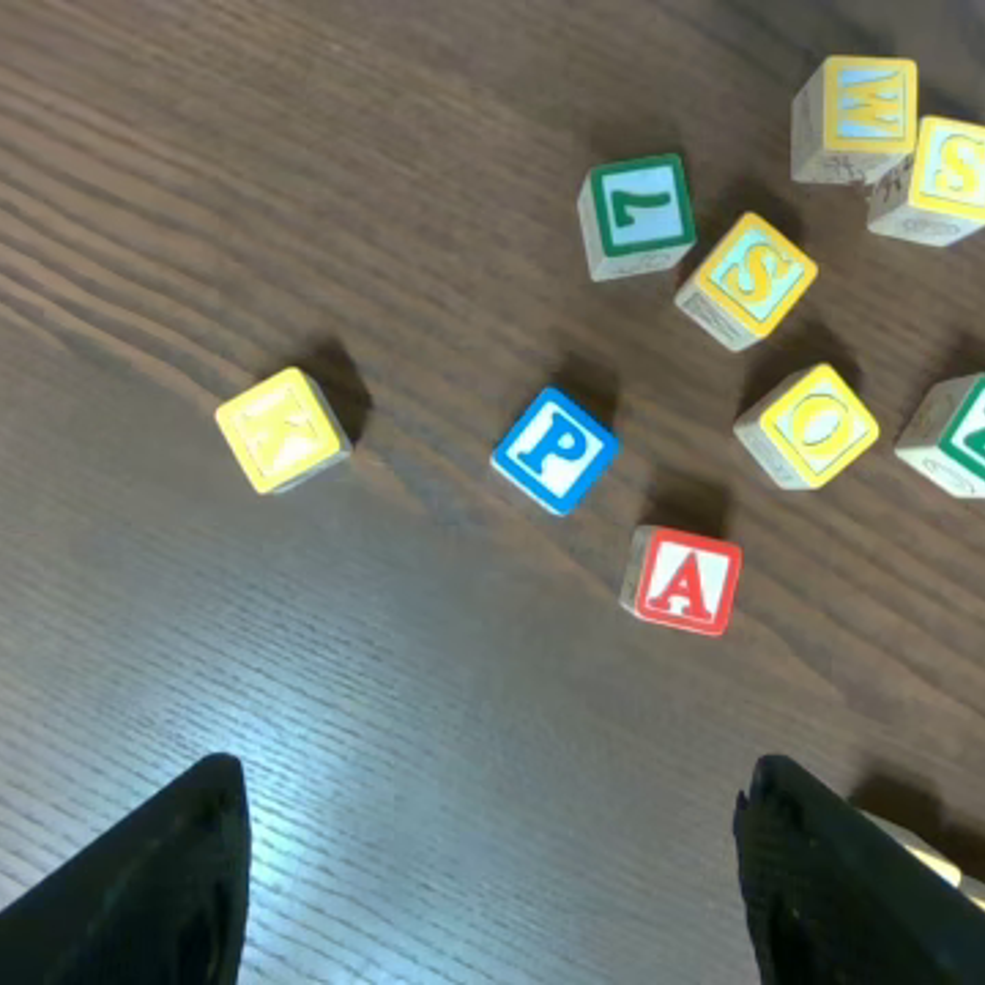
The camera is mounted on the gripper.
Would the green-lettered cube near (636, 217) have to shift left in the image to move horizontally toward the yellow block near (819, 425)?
No.
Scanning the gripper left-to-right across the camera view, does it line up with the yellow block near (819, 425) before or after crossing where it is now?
After.
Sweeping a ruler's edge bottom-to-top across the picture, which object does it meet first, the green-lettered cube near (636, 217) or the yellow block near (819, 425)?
The yellow block.
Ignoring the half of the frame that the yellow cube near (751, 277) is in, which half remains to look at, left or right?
Left.
